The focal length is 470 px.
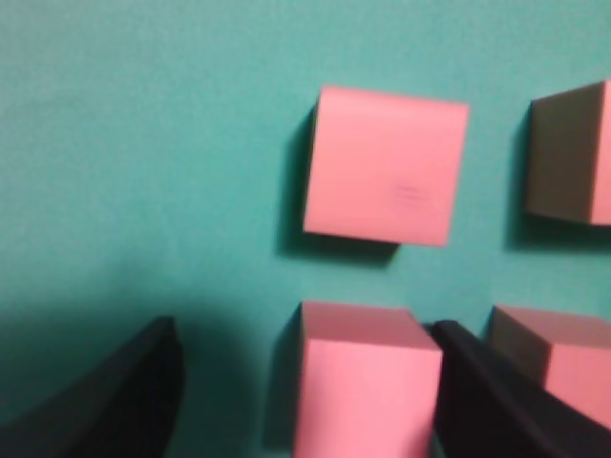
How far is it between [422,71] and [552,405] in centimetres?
8.4

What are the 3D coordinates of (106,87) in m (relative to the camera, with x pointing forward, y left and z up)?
(0.125, 0.053, 0.033)

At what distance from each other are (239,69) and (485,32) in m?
0.065

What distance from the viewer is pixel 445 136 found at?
0.318 feet

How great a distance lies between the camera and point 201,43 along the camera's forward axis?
0.405 feet

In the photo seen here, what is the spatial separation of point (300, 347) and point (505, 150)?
75 millimetres

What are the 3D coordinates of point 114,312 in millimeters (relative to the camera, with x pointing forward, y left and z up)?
(130, 54, -28)

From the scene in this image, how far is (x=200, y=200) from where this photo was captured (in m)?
0.127

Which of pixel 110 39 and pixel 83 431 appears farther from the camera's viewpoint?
pixel 110 39

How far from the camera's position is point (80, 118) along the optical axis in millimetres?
125

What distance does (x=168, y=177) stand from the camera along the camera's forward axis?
12.7 centimetres

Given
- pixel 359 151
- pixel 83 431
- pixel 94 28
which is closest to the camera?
pixel 83 431

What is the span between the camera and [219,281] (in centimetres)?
13.0

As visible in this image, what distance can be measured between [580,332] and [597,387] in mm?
14

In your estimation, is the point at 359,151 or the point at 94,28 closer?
the point at 359,151

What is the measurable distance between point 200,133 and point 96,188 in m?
0.032

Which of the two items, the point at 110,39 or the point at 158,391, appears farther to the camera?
the point at 110,39

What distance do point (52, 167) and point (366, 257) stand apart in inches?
3.46

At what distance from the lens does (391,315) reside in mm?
124

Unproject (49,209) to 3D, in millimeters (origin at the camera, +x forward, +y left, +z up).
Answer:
(128, 70, 1)

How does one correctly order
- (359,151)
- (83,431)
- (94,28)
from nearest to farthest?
(83,431) → (359,151) → (94,28)

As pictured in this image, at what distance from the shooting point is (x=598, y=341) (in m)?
0.108

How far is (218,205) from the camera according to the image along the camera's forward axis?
0.128m
